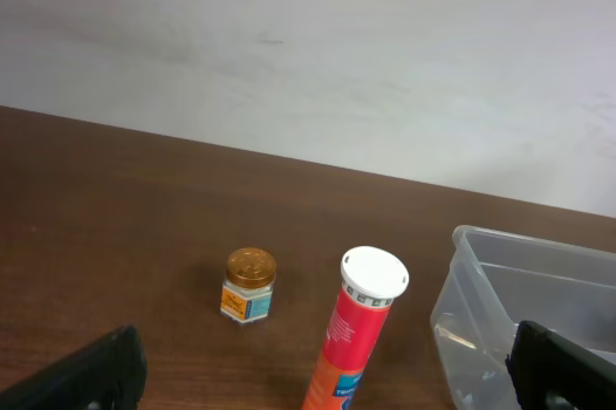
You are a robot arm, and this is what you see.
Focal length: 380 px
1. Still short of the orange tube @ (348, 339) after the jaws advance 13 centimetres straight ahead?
no
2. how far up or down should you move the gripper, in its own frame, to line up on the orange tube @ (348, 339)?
6.6 centimetres down
